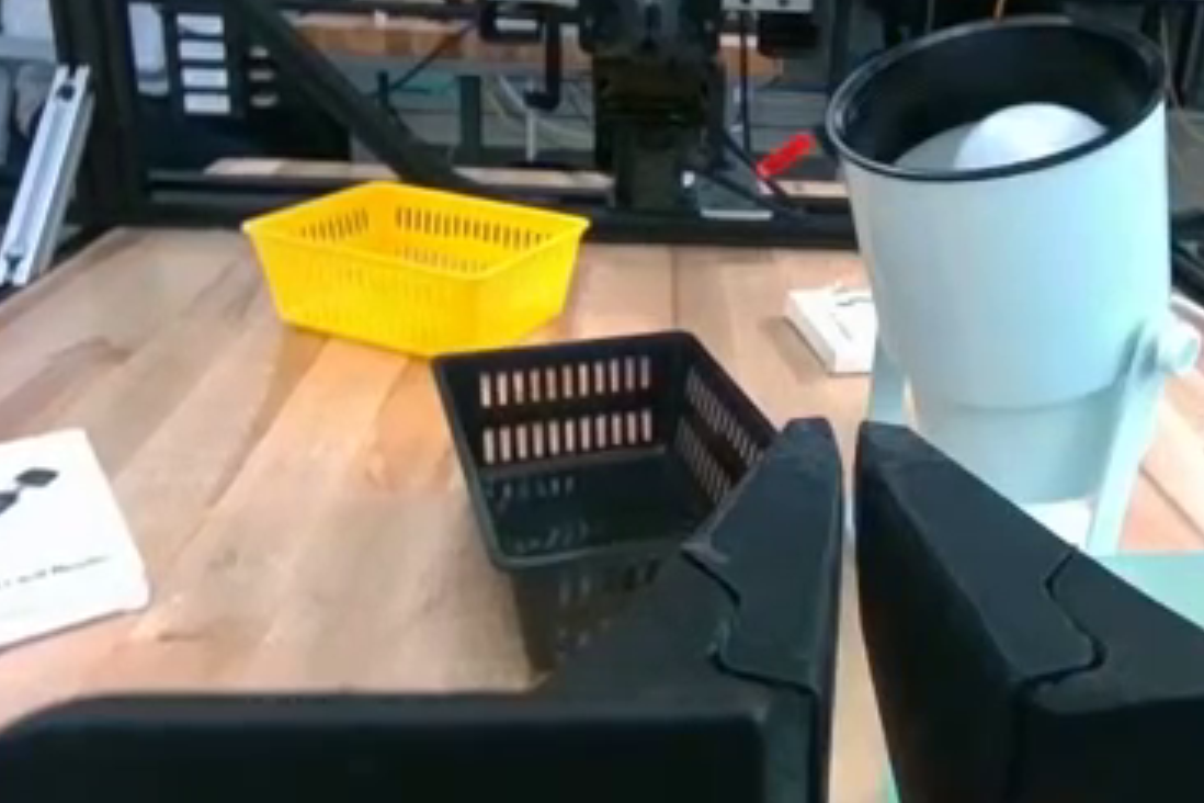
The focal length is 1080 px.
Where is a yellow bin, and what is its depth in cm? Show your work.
Position in the image: (409, 268)
Edge pixels: (252, 240), (562, 297)
Span in pixels = sqrt((562 - 252)**2 + (297 - 240)**2) = 315 px
Physical span ~ 16.2 cm
Depth = focal length * physical span / span in pixels = 1080 * 16.2 / 315 = 55.5 cm
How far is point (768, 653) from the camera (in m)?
0.06
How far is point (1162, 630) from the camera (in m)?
0.06
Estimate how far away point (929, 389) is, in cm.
38.1
